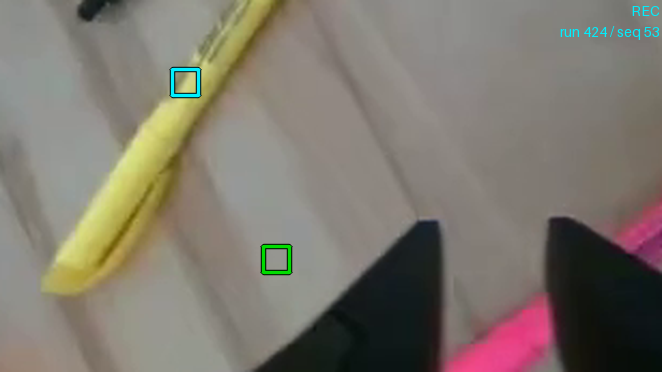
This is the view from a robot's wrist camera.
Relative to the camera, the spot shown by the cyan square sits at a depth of 7.6 in.
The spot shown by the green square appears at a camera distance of 7.7 in.
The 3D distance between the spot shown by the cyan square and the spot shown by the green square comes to 2.1 in.
